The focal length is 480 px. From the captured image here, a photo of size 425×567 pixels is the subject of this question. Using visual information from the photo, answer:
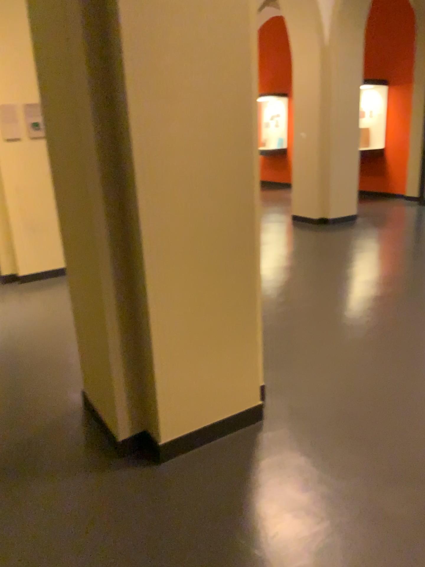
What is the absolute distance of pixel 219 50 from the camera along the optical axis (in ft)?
5.99

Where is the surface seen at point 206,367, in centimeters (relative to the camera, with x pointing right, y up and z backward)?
(-3, -40, -213)

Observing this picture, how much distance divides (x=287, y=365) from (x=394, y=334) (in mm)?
873

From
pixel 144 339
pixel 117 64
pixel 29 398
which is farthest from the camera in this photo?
pixel 29 398

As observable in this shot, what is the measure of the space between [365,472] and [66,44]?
2.00m

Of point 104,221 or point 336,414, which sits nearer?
point 104,221

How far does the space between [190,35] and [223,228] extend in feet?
2.43

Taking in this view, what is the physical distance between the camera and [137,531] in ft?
5.73

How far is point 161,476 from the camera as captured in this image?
201 centimetres

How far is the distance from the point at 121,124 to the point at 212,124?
14.3 inches

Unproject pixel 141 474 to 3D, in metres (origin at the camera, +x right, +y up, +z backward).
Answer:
(-0.30, -0.84, -2.03)

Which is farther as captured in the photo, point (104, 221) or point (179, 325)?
point (179, 325)

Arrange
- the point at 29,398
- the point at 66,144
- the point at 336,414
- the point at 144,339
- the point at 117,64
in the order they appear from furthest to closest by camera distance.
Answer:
the point at 29,398 → the point at 336,414 → the point at 144,339 → the point at 66,144 → the point at 117,64

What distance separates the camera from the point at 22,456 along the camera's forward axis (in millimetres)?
2195

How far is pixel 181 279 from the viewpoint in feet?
6.43

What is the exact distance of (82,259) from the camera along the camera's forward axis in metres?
1.99

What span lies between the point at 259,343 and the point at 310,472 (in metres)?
0.60

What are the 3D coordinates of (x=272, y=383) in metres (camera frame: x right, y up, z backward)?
(0.35, -0.60, -2.72)

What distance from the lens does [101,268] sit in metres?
1.91

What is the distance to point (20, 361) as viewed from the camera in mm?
3154

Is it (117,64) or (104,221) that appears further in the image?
(104,221)

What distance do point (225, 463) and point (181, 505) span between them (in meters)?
0.29

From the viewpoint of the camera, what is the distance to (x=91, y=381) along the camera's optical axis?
2279 millimetres
